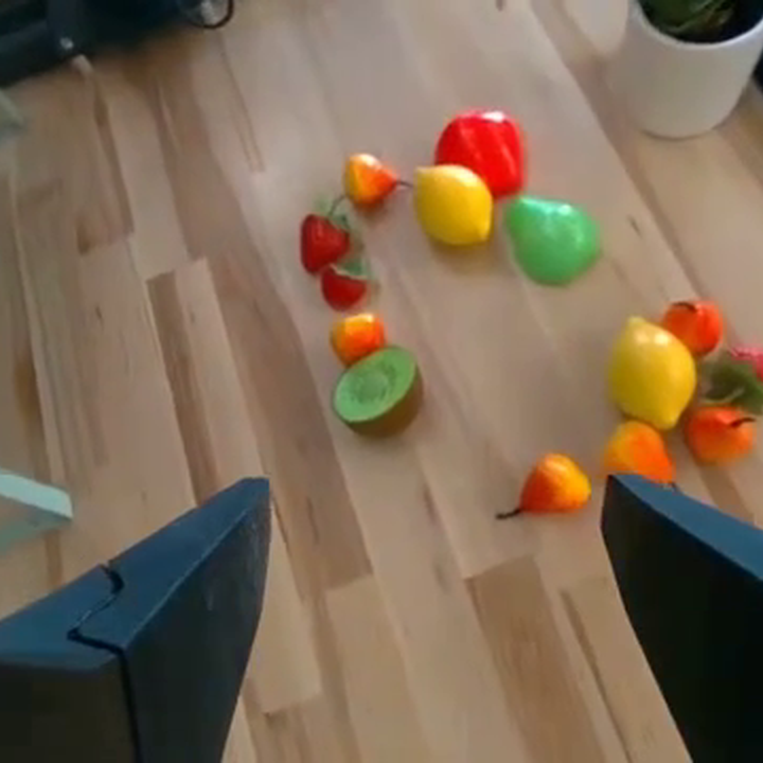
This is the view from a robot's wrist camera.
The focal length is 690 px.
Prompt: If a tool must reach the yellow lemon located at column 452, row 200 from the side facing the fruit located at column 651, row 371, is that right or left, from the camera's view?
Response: right

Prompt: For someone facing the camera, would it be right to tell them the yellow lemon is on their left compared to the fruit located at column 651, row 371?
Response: no

